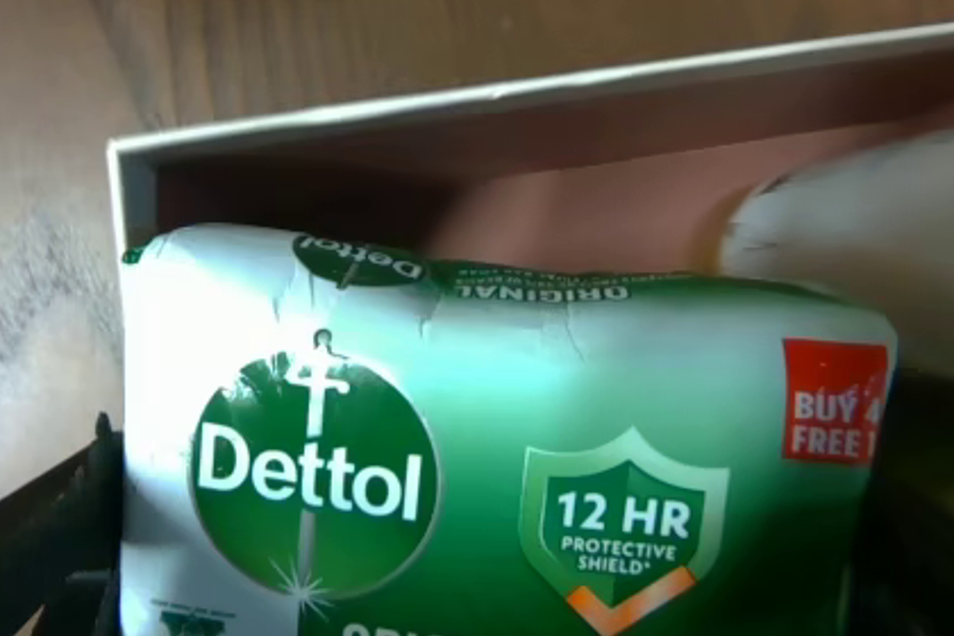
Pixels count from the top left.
What two moves in the plane at right angles to the fingers would put the TCP in line with the green Dettol soap bar, in inches? Format: JSON Use signs: + is left and down. -> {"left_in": 0.0, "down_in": -0.8}
Say the depth of the green Dettol soap bar. In inches, please. Format: JSON -> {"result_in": 2.9}
